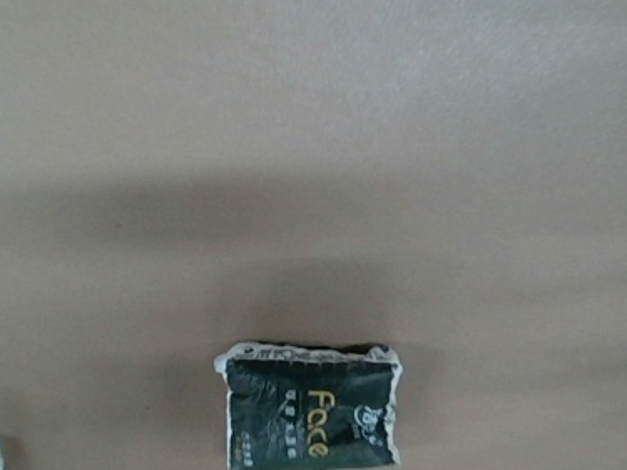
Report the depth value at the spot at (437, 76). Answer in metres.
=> 0.268 metres
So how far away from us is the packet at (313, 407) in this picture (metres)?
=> 0.265 metres
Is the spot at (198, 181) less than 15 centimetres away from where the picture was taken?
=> nope
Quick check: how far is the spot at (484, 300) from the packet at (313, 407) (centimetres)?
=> 8.9 centimetres
